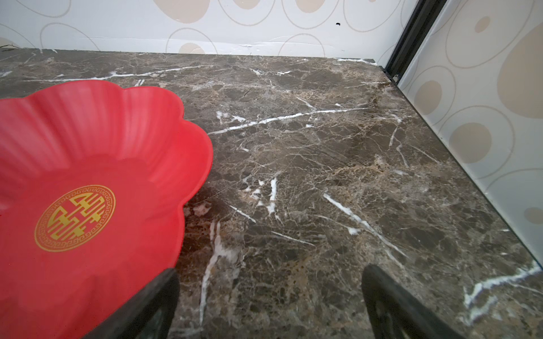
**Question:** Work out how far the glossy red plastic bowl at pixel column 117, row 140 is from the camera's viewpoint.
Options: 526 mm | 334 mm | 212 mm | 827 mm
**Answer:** 212 mm

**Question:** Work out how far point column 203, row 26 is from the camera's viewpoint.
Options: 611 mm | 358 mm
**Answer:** 358 mm

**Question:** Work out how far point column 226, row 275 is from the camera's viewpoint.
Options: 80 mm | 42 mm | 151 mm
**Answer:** 151 mm

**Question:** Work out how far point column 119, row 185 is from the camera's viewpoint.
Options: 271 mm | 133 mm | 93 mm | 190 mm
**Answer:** 190 mm

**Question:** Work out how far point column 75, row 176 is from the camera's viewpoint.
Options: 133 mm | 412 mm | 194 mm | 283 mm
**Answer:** 194 mm

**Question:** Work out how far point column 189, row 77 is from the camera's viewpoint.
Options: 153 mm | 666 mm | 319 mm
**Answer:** 319 mm

